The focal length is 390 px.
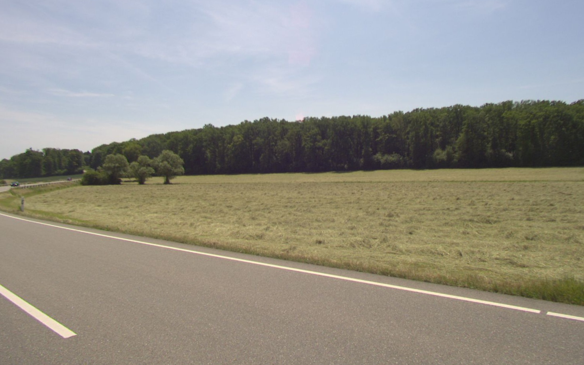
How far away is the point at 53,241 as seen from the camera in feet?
39.4

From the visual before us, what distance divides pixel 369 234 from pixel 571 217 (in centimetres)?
1090

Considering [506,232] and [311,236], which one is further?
[311,236]

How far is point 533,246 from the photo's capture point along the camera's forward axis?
13013mm

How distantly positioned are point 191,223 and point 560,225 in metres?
20.5

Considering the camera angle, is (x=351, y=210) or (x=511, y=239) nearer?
(x=511, y=239)

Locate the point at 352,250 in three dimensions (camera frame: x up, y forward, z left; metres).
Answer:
(-2.39, 14.24, -2.18)

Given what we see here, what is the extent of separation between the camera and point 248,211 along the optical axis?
32.1 m

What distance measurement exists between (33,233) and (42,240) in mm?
2605

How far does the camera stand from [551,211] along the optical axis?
24.0m

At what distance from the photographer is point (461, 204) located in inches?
1274

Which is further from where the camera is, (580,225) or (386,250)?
(580,225)

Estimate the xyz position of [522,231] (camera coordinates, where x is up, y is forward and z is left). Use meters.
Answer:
(-2.05, 16.80, -9.87)

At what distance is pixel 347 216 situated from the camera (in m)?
24.7

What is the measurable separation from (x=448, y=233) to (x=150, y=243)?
12.6 meters

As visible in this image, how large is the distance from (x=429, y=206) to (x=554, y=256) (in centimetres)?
2164

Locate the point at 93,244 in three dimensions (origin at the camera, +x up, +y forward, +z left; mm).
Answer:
(-1676, 11054, 5536)

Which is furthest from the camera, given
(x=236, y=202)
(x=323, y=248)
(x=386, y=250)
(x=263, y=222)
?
(x=236, y=202)

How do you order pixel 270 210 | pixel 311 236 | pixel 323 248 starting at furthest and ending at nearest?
pixel 270 210
pixel 311 236
pixel 323 248

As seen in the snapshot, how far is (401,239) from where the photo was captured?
1593 cm

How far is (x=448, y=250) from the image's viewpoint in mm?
12631

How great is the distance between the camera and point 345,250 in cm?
1434

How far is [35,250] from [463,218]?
63.1ft
